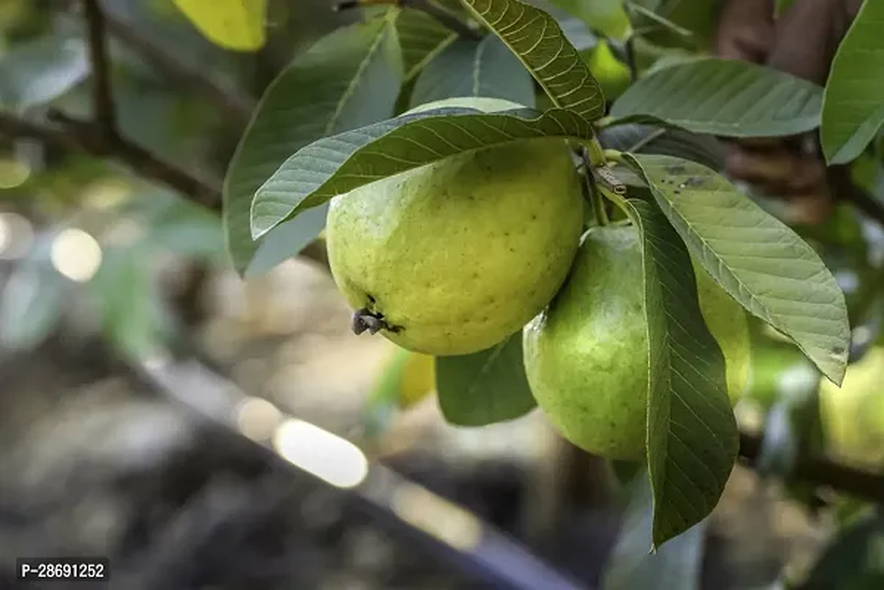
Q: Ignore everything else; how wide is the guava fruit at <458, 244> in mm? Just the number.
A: 72
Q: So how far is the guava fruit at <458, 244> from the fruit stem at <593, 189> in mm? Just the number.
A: 63
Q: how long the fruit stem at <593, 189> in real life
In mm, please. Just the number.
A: 26
